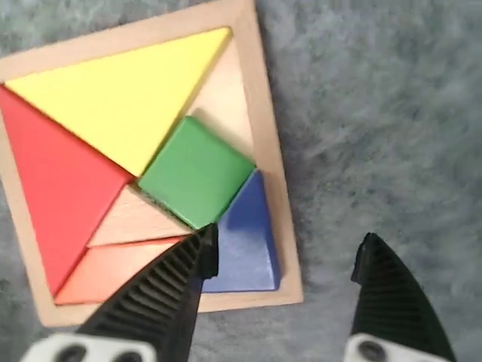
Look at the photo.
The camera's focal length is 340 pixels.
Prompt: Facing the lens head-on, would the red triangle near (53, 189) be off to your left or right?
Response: right

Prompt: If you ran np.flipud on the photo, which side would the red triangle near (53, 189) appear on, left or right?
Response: left

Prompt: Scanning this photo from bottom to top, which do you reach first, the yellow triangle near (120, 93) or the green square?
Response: the green square

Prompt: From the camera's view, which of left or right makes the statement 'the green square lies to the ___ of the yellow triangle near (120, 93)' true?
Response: right

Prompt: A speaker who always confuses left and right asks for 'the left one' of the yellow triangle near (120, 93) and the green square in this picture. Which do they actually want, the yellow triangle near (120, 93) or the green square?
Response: the green square

